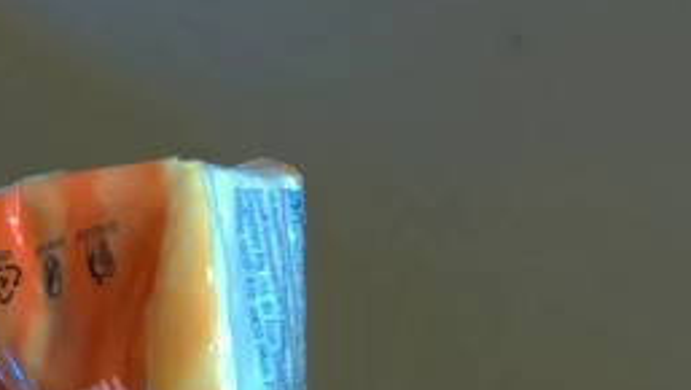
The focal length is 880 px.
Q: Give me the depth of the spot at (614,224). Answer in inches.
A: Its depth is about 10.5 inches.
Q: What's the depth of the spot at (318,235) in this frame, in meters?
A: 0.264 meters.
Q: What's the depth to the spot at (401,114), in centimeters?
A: It's roughly 23.7 centimeters from the lens.
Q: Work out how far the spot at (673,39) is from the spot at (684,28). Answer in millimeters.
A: Close to 3 millimeters.
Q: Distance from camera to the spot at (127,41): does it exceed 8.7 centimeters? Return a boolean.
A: True
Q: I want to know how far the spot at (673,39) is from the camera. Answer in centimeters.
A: 22.7 centimeters or so.
